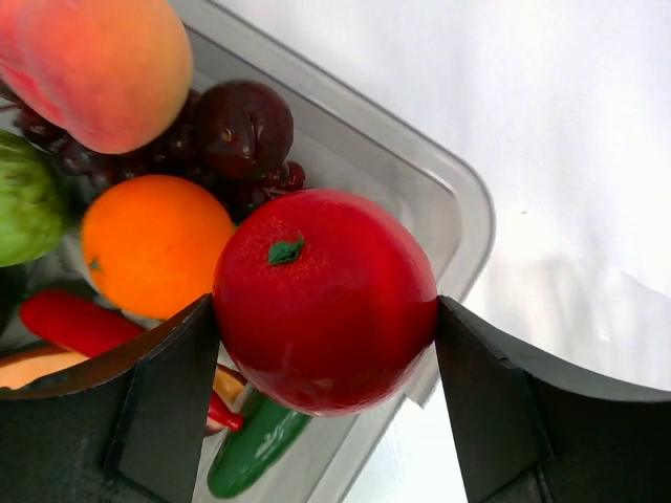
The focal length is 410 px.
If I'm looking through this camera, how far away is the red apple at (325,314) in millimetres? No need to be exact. 112 mm.
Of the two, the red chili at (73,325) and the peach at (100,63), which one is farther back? The red chili is further.
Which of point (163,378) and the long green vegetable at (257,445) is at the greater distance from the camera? The long green vegetable at (257,445) is further.
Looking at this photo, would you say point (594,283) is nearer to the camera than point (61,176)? no
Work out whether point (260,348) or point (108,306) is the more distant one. Point (108,306) is the more distant one.
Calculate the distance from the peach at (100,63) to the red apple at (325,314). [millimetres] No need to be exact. Approximately 132 mm.
